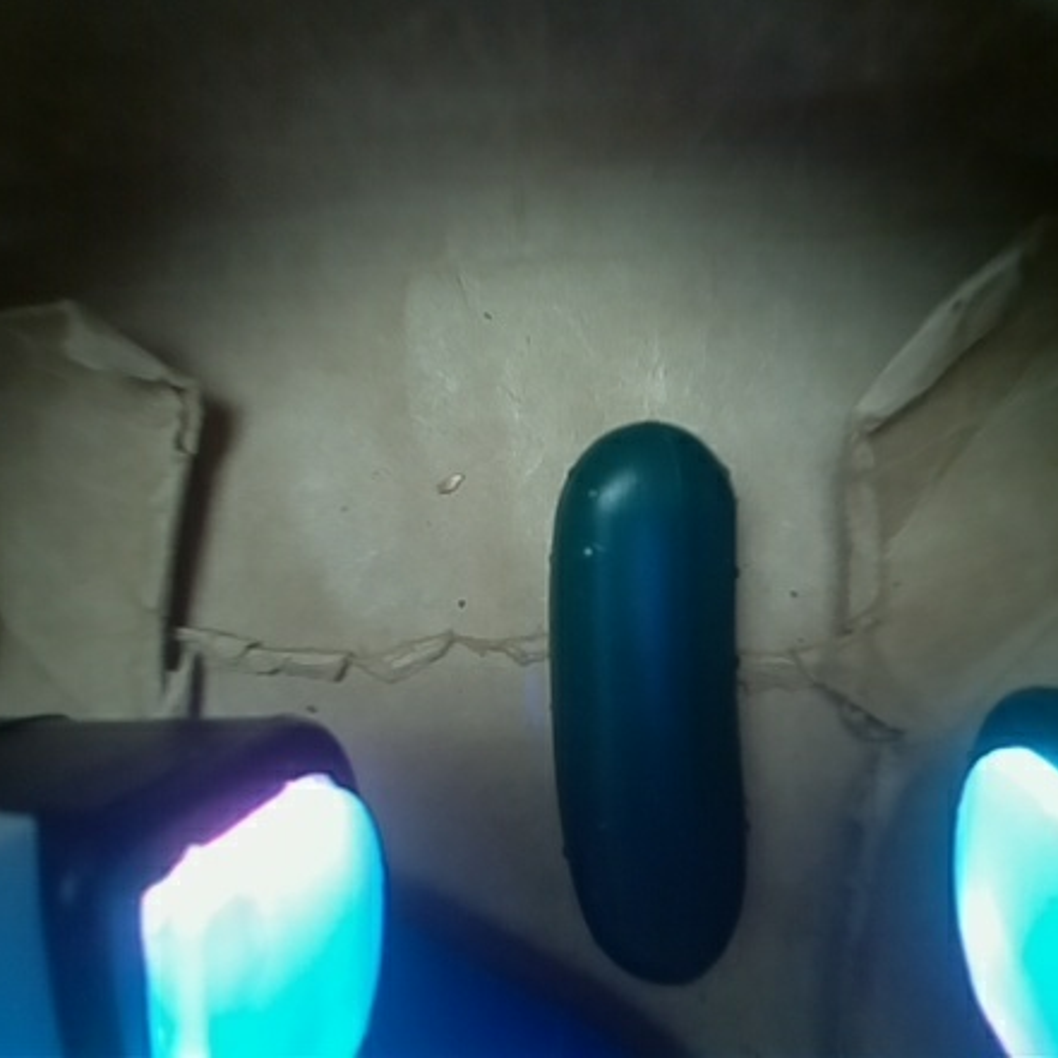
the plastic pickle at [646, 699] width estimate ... 25 mm
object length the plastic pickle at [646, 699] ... 73 mm
